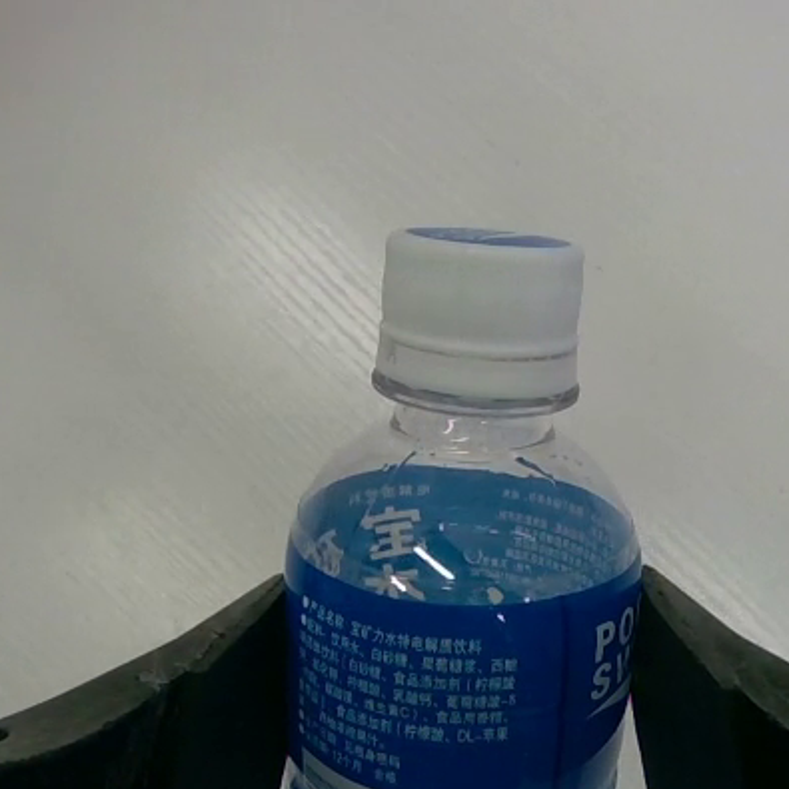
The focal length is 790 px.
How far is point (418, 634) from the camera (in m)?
0.107
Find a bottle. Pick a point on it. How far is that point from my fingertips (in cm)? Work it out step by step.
Where the fingertips would meet: pixel (465, 587), depth ≈ 14.9 cm
Bottle: pixel (464, 558), depth ≈ 11.0 cm
Ahead = object depth - fingertip depth = 11.0 - 14.9 = -3.9 cm
Right of the fingertips ≈ 0.1 cm
Down from the fingertips ≈ -0.9 cm
Distance = sqrt(ahead^2 + right^2 + down^2) = sqrt((-3.9)^2 + 0.1^2 + (-0.9)^2) = 4.0 cm
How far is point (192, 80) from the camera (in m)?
0.287
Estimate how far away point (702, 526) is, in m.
0.273
